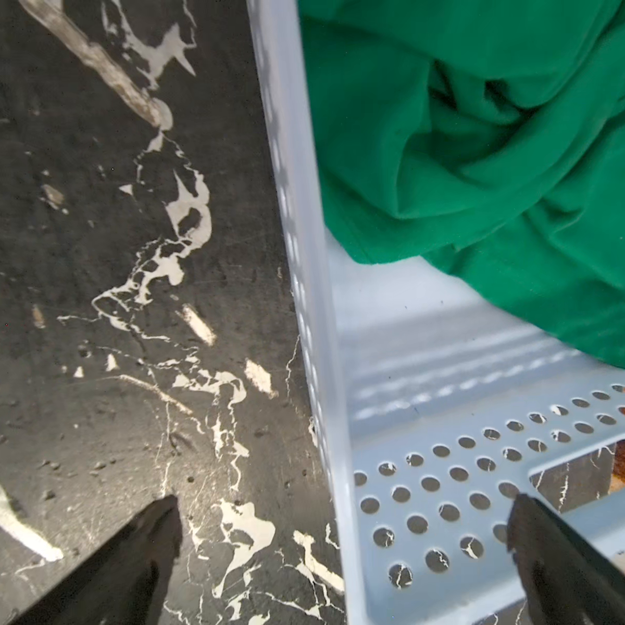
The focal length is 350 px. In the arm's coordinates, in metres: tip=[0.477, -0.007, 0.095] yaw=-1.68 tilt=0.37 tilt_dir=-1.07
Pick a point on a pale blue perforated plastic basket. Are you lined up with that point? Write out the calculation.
Pale blue perforated plastic basket: pixel (428, 370)
Where the gripper would land: (297, 386)
Gap right in the image ~ 0.070 m
Gap up in the image ~ 0.001 m
Image right, in the arm's axes = (cos(yaw), sin(yaw)) = (cos(-1.68), sin(-1.68)) = (-0.109, -0.994)
Image up, in the arm's axes = (-sin(yaw), cos(yaw)) = (0.994, -0.109)
Move = gap right * image right + gap up * image up = 0.070 * (-0.109, -0.994) + 0.001 * (0.994, -0.109) = (-0.007, -0.070) m
New position = tip + move = (0.477, -0.007) + (-0.007, -0.070) = (0.470, -0.077) m
Length of the move = sqrt((-0.007)**2 + (-0.070)**2) = 0.070 m
Lined up (within 0.02 m)? 0.070 >= 0.02, so no
